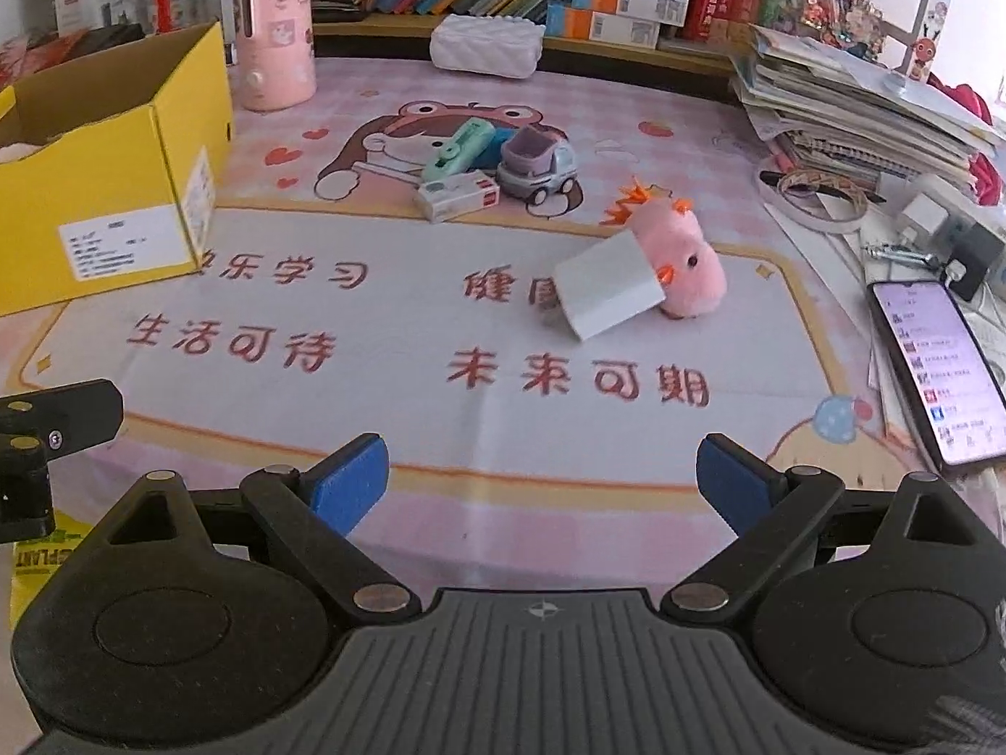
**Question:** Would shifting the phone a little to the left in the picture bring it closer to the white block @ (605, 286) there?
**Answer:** yes

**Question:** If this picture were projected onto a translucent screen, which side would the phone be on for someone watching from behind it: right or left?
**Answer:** left

